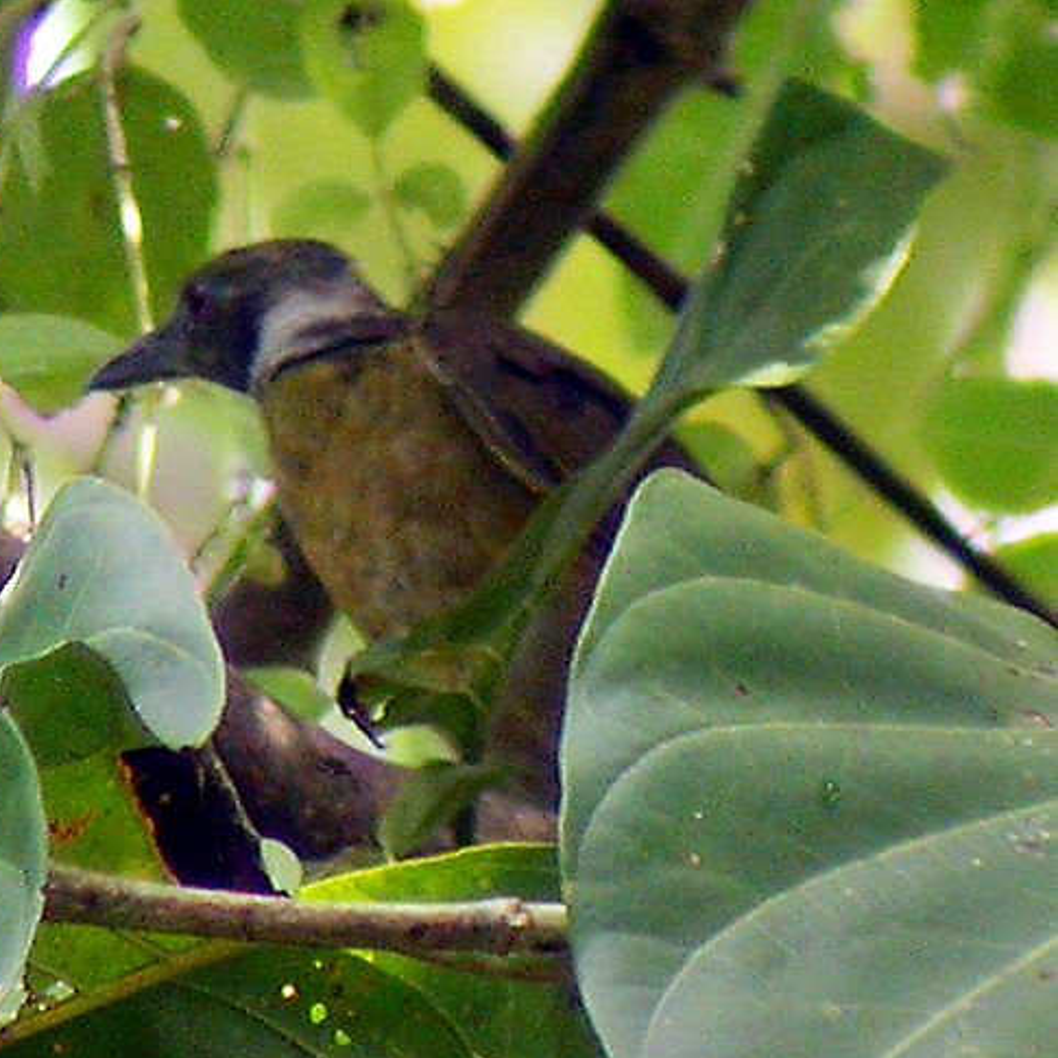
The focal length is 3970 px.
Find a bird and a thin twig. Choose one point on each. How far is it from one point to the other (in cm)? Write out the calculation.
Bird: pixel (395, 439), depth: about 84.1 cm
Thin twig: pixel (786, 395), depth: about 80.1 cm
Difference across the image: about 7.9 cm
Depth difference = 84.1 - 80.1 = 4.0 cm
Distance = sqrt(difference across the image^2 + depth difference^2) = sqrt(7.9^2 + 4.0^2) = 8.9 cm
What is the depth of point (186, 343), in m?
0.89
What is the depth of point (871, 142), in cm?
56.9
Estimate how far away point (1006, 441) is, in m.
0.73
